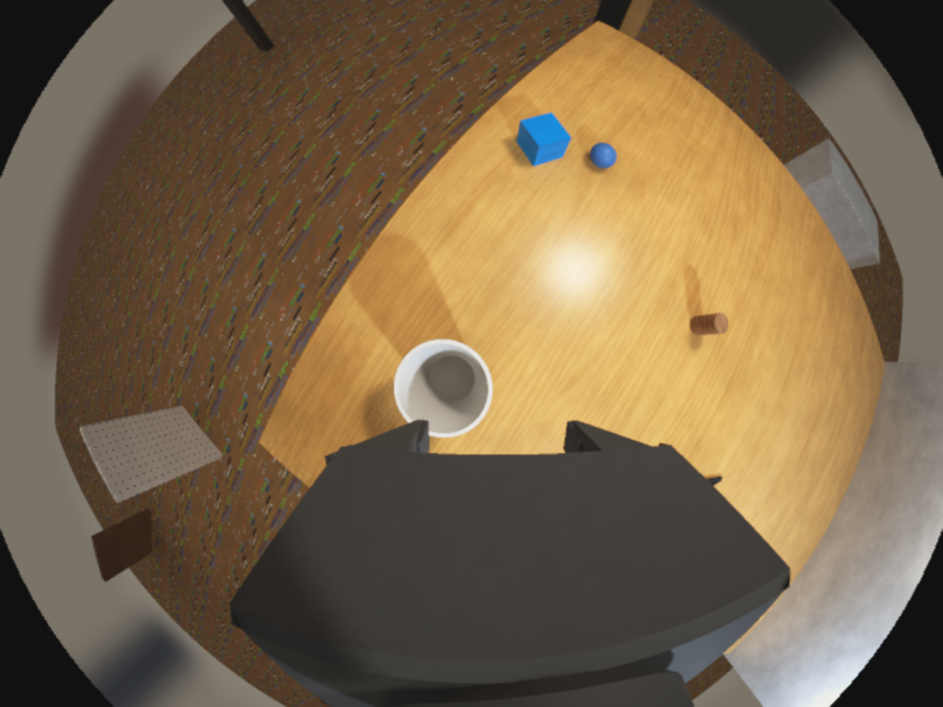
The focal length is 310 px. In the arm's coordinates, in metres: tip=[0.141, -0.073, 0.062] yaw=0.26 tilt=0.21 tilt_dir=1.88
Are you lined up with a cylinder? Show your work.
Cylinder: at (709, 324)
Spot straight below the gripper: (489, 397)
Offset right in the picture ≈ 0.244 m
Offset up in the picture ≈ 0.069 m
Picture right, in the arm's axes = (cos(yaw), sin(yaw)) = (cos(0.26), sin(0.26)) = (0.966, 0.257)
Picture up, in the arm's axes = (-sin(yaw), cos(yaw)) = (-0.257, 0.966)
Move = offset right × picture right + offset up × picture up = 0.244 × (0.966, 0.257) + 0.069 × (-0.257, 0.966) = (0.218, 0.129) m
New position = tip + move = (0.141, -0.073) + (0.218, 0.129) = (0.359, 0.056) m
Distance to move = √(0.218² + 0.129²) = 0.253 m
Lined up (within 0.02 m)? 0.253 ≥ 0.02, so no
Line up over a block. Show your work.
Block: at (542, 139)
Spot straight below the gripper: (489, 397)
Offset right in the picture ≈ 0.055 m
Offset up in the picture ≈ 0.258 m
Picture right, in the arm's axes = (cos(yaw), sin(yaw)) = (cos(0.26), sin(0.26)) = (0.966, 0.257)
Picture up, in the arm's axes = (-sin(yaw), cos(yaw)) = (-0.257, 0.966)
Move = offset right × picture right + offset up × picture up = 0.055 × (0.966, 0.257) + 0.258 × (-0.257, 0.966) = (-0.013, 0.263) m
New position = tip + move = (0.141, -0.073) + (-0.013, 0.263) = (0.128, 0.190) m
Distance to move = √((-0.013)² + 0.263²) = 0.263 m
Already lined up (within 0.02 m)? 0.263 ≥ 0.02, so no
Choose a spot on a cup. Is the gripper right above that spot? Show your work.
Cup: at (443, 386)
Spot straight below the gripper: (489, 397)
Offset right in the picture ≈ -0.043 m
Offset up in the picture ≈ -0.003 m
Picture right, in the arm's axes = (cos(yaw), sin(yaw)) = (cos(0.26), sin(0.26)) = (0.966, 0.257)
Picture up, in the arm's axes = (-sin(yaw), cos(yaw)) = (-0.257, 0.966)
Move = offset right × picture right + offset up × picture up = -0.043 × (0.966, 0.257) + (-0.003) × (-0.257, 0.966) = (-0.041, -0.014) m
New position = tip + move = (0.141, -0.073) + (-0.041, -0.014) = (0.100, -0.087) m
Distance to move = √((-0.041)² + (-0.014)²) = 0.043 m
Lined up (within 0.02 m)? 0.043 ≥ 0.02, so no
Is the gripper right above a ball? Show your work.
Ball: at (603, 155)
Spot straight below the gripper: (489, 397)
Offset right in the picture ≈ 0.128 m
Offset up in the picture ≈ 0.256 m
Picture right, in the arm's axes = (cos(yaw), sin(yaw)) = (cos(0.26), sin(0.26)) = (0.966, 0.257)
Picture up, in the arm's axes = (-sin(yaw), cos(yaw)) = (-0.257, 0.966)
Move = offset right × picture right + offset up × picture up = 0.128 × (0.966, 0.257) + 0.256 × (-0.257, 0.966) = (0.058, 0.280) m
New position = tip + move = (0.141, -0.073) + (0.058, 0.280) = (0.199, 0.207) m
Distance to move = √(0.058² + 0.280²) = 0.286 m
Lined up (within 0.02 m)? 0.286 ≥ 0.02, so no
